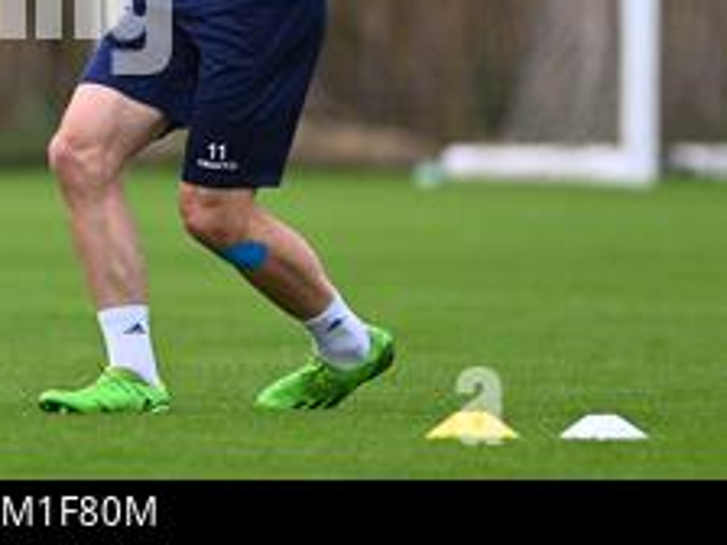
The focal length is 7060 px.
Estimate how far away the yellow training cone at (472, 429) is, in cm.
1765.6
